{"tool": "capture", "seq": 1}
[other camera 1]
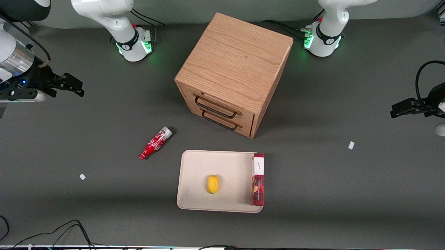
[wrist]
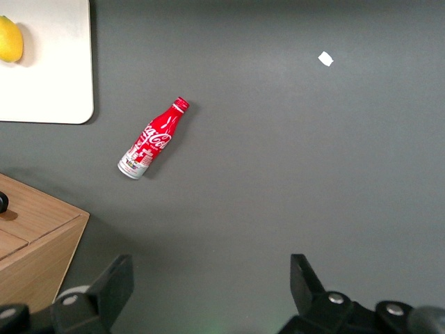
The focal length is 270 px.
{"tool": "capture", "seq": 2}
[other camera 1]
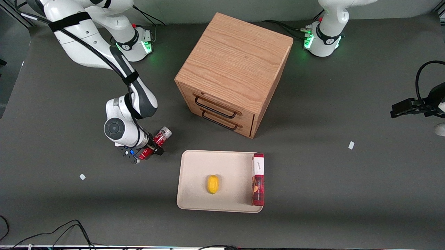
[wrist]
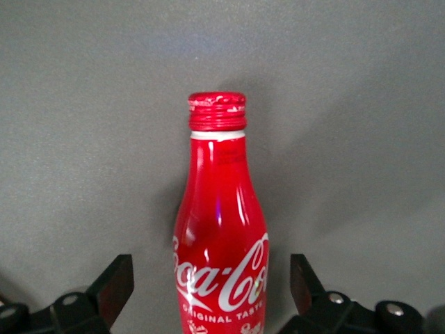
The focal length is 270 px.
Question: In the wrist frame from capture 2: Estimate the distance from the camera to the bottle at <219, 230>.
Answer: The camera sees the bottle at <219, 230> at a depth of 0.12 m.

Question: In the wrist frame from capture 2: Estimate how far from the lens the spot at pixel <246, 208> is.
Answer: From the lens, the spot at pixel <246, 208> is about 0.12 m away.

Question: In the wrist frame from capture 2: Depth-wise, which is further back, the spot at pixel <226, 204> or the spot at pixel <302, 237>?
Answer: Comparing the spot at pixel <302, 237> and the spot at pixel <226, 204>, the more distant object is the spot at pixel <302, 237>.

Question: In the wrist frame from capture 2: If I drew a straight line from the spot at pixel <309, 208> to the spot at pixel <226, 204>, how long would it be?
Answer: A straight line from the spot at pixel <309, 208> to the spot at pixel <226, 204> would be 0.07 m long.

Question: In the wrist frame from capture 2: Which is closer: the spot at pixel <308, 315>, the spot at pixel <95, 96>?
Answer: Of the spot at pixel <308, 315> and the spot at pixel <95, 96>, nearest the camera position is the spot at pixel <308, 315>.

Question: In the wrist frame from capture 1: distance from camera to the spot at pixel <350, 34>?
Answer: The spot at pixel <350, 34> appears at a camera distance of 0.54 m.

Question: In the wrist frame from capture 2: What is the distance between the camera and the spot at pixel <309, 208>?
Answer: The distance between the lens and the spot at pixel <309, 208> is 0.17 m.

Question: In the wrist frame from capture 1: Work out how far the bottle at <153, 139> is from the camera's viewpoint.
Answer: The picture puts the bottle at <153, 139> at a depth of 0.52 m.

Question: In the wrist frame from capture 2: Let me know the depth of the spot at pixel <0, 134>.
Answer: The spot at pixel <0, 134> lies at roughly 0.15 m from the camera.

